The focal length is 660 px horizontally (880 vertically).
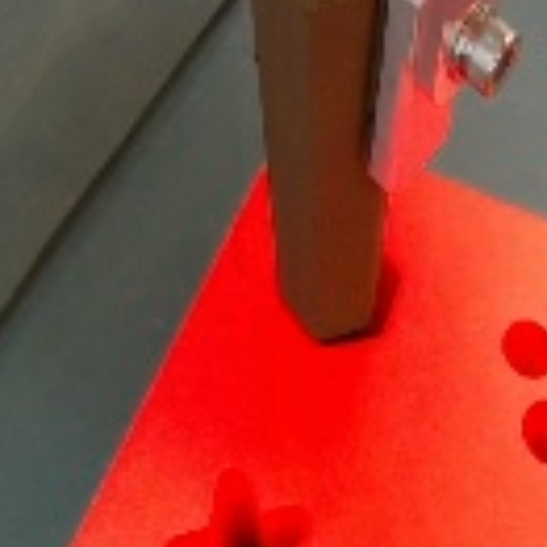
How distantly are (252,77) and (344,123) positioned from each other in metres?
0.198

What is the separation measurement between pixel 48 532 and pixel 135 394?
0.150 ft

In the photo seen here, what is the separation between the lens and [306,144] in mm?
135

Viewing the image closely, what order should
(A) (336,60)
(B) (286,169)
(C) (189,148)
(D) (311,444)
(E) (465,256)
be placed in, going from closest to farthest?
(A) (336,60)
(B) (286,169)
(D) (311,444)
(E) (465,256)
(C) (189,148)

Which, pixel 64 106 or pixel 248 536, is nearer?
pixel 248 536

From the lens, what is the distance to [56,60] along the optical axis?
0.927 ft

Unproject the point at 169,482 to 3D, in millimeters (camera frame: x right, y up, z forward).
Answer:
(-28, -42, 181)

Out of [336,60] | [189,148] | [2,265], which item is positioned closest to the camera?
[336,60]

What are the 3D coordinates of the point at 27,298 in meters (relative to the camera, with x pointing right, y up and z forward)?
(-0.101, -0.007, 0.273)

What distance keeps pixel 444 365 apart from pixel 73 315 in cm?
15.2

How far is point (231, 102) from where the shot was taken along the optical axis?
315 mm

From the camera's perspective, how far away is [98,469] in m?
0.239

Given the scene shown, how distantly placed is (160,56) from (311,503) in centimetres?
19.7

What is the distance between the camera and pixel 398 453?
0.592ft

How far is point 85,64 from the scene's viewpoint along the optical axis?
0.954ft

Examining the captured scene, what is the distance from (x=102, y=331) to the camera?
10.38 inches

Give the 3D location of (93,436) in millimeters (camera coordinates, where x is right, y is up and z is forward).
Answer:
(-65, -44, 244)

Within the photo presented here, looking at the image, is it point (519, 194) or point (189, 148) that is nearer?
point (519, 194)

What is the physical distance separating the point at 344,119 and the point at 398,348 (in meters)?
0.078

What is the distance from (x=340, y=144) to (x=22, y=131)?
0.598 ft

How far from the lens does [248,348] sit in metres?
0.198

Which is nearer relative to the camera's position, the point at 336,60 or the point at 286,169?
the point at 336,60

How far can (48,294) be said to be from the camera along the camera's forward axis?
273 mm
